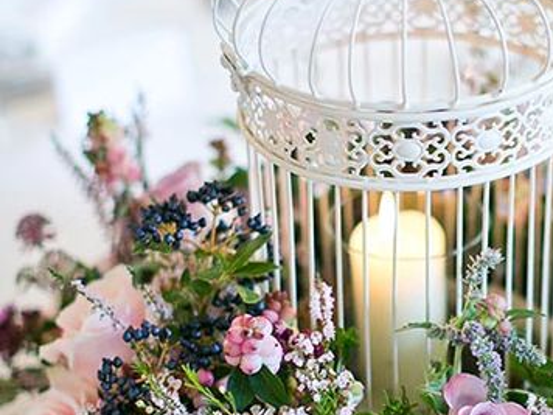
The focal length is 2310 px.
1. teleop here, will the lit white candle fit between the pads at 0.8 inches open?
No.
